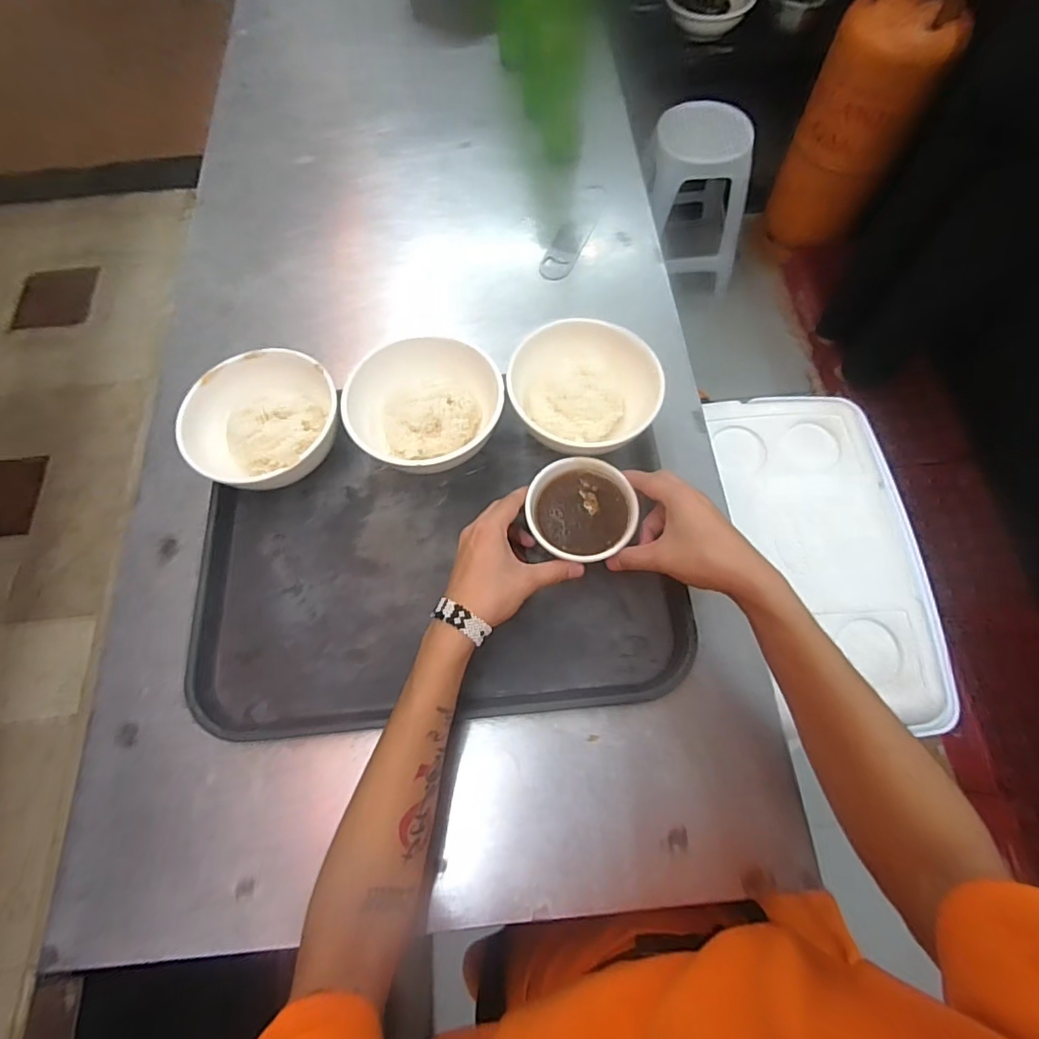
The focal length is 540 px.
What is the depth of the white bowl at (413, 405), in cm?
54.0
